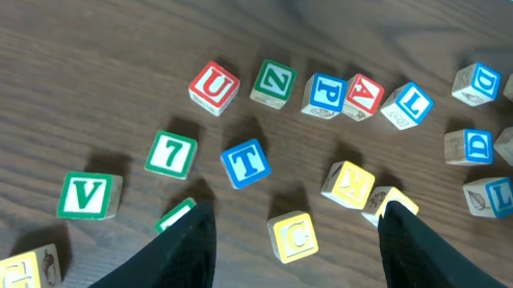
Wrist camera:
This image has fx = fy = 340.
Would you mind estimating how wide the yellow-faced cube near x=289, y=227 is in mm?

32

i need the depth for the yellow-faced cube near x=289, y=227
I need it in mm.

255

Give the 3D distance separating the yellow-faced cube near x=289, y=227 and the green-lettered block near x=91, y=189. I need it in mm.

143

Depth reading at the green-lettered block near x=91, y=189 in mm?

230

